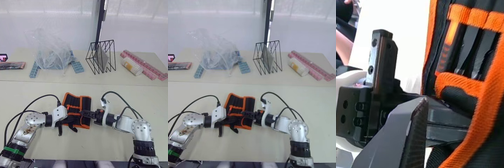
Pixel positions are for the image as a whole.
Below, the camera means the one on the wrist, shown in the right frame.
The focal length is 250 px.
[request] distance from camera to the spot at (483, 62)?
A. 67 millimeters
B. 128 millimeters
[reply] B.
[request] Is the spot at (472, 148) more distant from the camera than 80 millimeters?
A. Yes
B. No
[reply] A.
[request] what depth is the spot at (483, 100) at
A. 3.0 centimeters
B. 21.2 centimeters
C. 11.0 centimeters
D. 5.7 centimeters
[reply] C.
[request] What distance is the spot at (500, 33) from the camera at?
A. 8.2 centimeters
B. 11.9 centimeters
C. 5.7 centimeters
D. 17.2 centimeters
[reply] B.
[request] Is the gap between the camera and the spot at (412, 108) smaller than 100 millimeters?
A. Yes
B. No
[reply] A.
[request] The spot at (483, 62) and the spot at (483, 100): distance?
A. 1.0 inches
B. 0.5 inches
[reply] A.
